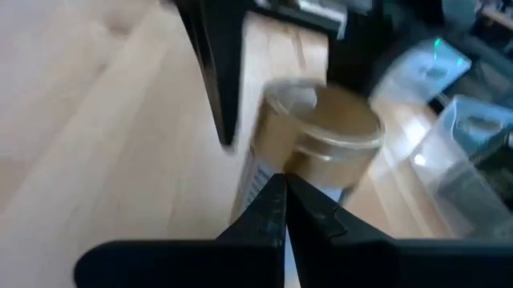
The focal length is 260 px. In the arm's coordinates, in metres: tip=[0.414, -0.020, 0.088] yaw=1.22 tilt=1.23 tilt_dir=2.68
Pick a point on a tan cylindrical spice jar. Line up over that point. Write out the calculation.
Tan cylindrical spice jar: at (319, 132)
Where the gripper would land: (281, 189)
Error right in the image ≈ 0.004 m
Error up in the image ≈ 0.006 m
Image right, in the arm's axes = (cos(yaw), sin(yaw)) = (cos(1.22), sin(1.22)) = (0.344, 0.939)
Image up, in the arm's axes = (-sin(yaw), cos(yaw)) = (-0.939, 0.344)
Move = error right · image right + error up · image up = 0.004 · (0.344, 0.939) + 0.006 · (-0.939, 0.344) = (-0.004, 0.006) m
New position = tip + move = (0.414, -0.020) + (-0.004, 0.006) = (0.410, -0.014) m
Distance to move = √((-0.004)² + 0.006²) = 0.007 m
Lined up before the move (within 0.02 m)? 0.007 < 0.02, so yes
